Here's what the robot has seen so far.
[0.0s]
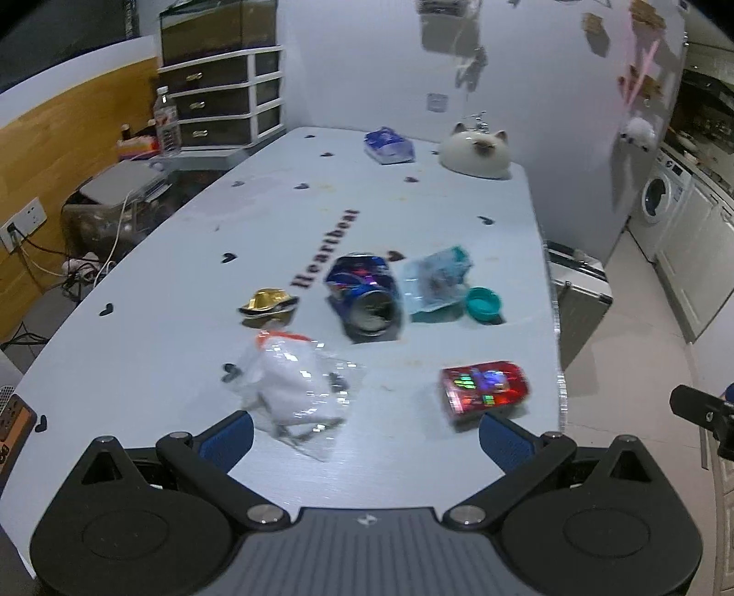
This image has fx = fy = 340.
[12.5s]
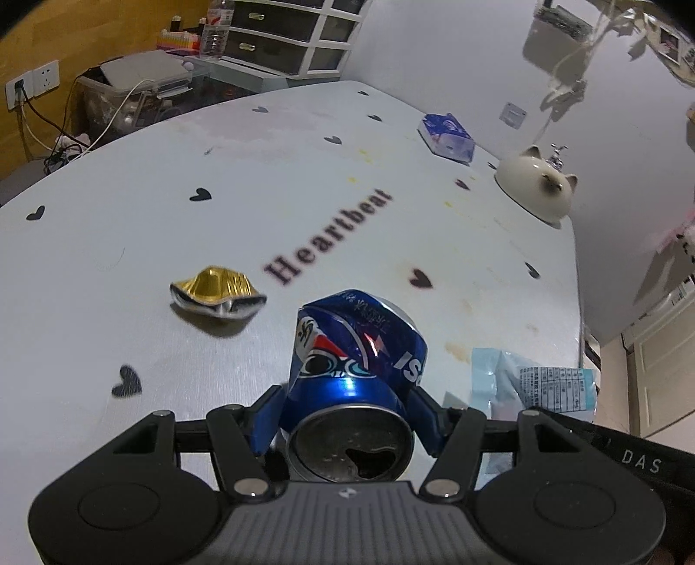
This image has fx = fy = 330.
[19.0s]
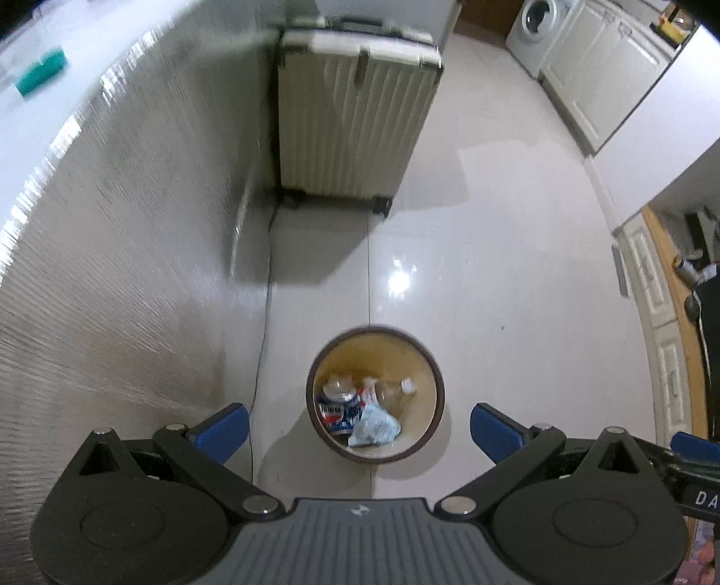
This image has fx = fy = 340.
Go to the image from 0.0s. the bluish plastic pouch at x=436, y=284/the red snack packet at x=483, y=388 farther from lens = bluish plastic pouch
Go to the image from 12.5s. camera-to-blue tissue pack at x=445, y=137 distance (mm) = 531
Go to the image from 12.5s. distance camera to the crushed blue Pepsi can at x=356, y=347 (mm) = 142
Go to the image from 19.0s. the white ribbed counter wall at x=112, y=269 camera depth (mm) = 162
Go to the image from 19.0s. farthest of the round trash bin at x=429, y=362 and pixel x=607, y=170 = pixel x=607, y=170
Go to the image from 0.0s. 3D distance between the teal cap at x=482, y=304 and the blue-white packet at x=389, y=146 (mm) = 492
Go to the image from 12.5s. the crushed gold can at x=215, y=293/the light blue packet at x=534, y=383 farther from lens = crushed gold can
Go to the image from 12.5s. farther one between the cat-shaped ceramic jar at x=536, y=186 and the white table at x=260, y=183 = cat-shaped ceramic jar
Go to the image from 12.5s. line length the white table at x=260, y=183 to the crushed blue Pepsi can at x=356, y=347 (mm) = 287
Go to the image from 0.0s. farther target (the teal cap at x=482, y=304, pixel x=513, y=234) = pixel x=513, y=234
